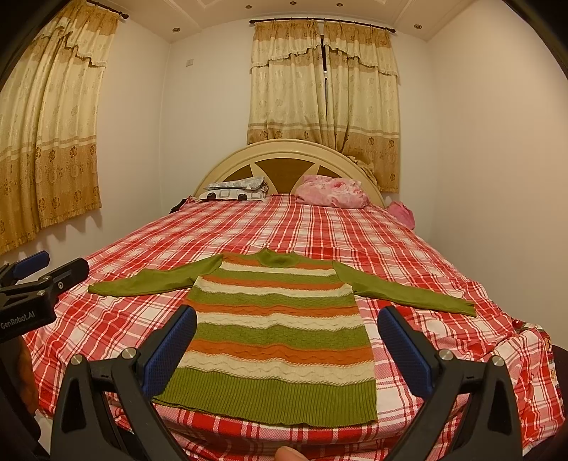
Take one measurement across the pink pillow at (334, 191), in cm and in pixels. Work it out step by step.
Real size ≈ 57.7 cm
Edges: (296, 188), (367, 195)
Size in the image = √((367 − 296)² + (195 − 188)²) = 71 px
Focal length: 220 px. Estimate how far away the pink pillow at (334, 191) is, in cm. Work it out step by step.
Depth = focal length × real size / size in the image = 220 × 57.7 / 71 = 178.8 cm
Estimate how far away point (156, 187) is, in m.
2.12
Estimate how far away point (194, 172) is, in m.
2.11
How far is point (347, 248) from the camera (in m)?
0.81
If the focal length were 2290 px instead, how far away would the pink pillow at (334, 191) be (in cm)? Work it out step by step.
Depth = focal length × real size / size in the image = 2290 × 57.7 / 71 = 1861.0 cm
